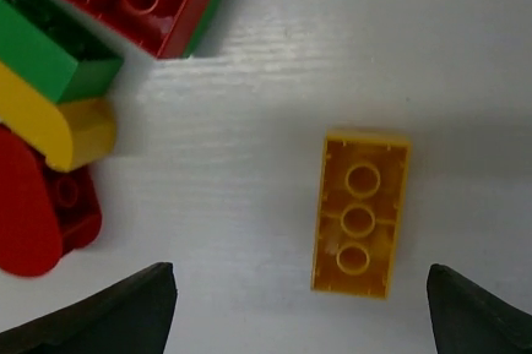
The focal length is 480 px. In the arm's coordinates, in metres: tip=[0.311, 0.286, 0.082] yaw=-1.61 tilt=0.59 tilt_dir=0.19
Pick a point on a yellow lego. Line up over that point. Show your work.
Yellow lego: pixel (365, 164)
Spot straight below the gripper: (320, 232)
Error right in the image ≈ 0.017 m
Error up in the image ≈ 0.029 m
Image right, in the arm's axes = (cos(yaw), sin(yaw)) = (cos(-1.61), sin(-1.61)) = (-0.039, -0.999)
Image up, in the arm's axes = (-sin(yaw), cos(yaw)) = (0.999, -0.039)
Move = error right × image right + error up × image up = 0.017 × (-0.039, -0.999) + 0.029 × (0.999, -0.039) = (0.028, -0.018) m
Target = tip + move = (0.311, 0.286) + (0.028, -0.018) = (0.339, 0.268) m
Distance to move = √(0.028² + (-0.018)²) = 0.033 m
Lined up already (within 0.02 m)? 0.033 ≥ 0.02, so no
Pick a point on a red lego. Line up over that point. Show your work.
Red lego: pixel (31, 213)
Spot straight below the gripper: (320, 232)
Error right in the image ≈ -0.113 m
Error up in the image ≈ 0.008 m
Image right, in the arm's axes = (cos(yaw), sin(yaw)) = (cos(-1.61), sin(-1.61)) = (-0.039, -0.999)
Image up, in the arm's axes = (-sin(yaw), cos(yaw)) = (0.999, -0.039)
Move = error right × image right + error up × image up = -0.113 × (-0.039, -0.999) + 0.008 × (0.999, -0.039) = (0.012, 0.113) m
Target = tip + move = (0.311, 0.286) + (0.012, 0.113) = (0.323, 0.399) m
Distance to move = √(0.012² + 0.113²) = 0.114 m
Lined up already (within 0.02 m)? 0.114 ≥ 0.02, so no
